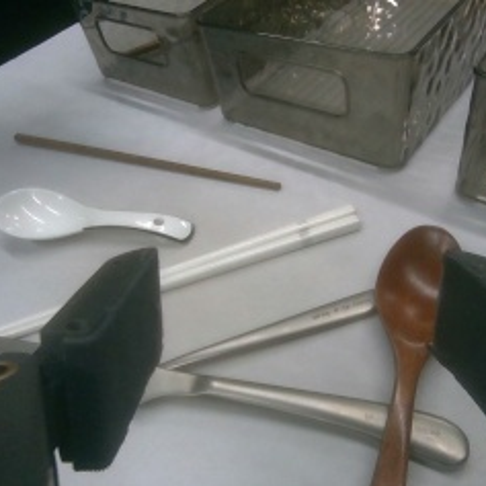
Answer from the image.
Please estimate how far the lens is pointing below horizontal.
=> Approx. 47 deg.
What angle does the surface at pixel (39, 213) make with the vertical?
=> Approx. 69 deg.
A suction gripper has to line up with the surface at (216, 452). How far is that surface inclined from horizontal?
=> Approx. 0 deg.
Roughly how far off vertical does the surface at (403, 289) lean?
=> Approx. 72 deg.
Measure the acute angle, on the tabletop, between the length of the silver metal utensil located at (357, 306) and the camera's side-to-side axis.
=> Approx. 14 deg.
